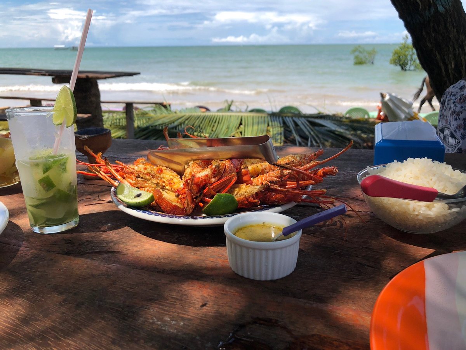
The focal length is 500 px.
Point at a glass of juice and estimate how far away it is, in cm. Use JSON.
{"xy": [44, 168], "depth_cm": 58.8}
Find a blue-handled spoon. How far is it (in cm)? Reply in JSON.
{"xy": [313, 220], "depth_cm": 53.2}
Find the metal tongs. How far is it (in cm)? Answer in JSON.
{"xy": [212, 151], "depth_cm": 67.1}
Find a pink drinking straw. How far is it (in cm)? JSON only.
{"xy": [75, 72], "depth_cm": 56.5}
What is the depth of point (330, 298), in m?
0.492
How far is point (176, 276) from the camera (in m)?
0.532
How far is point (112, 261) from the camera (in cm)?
56.1
